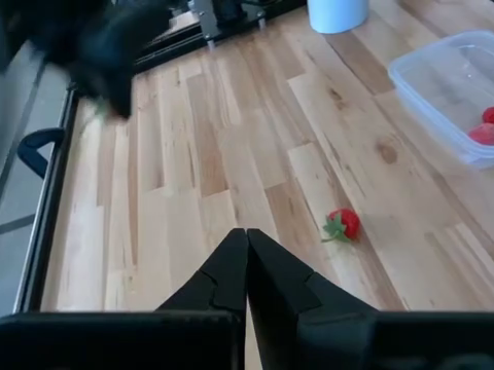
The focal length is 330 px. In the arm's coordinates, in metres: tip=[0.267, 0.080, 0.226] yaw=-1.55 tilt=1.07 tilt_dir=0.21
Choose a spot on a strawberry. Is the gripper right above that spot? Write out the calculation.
Strawberry: pixel (343, 220)
Where the gripper would land: below the image
Gap right in the image: about 0.046 m
Gap up in the image: about 0.139 m
Image right, in the arm's axes = (cos(yaw), sin(yaw)) = (cos(-1.55), sin(-1.55)) = (0.021, -1.000)
Image up, in the arm's axes = (-sin(yaw), cos(yaw)) = (1.000, 0.021)
Move = gap right * image right + gap up * image up = 0.046 * (0.021, -1.000) + 0.139 * (1.000, 0.021) = (0.140, -0.043) m
New position = tip + move = (0.267, 0.080) + (0.140, -0.043) = (0.407, 0.037) m
Length of the move = sqrt(0.140^2 + (-0.043)^2) = 0.146 m
Lined up (within 0.02 m)? 0.146 >= 0.02, so no
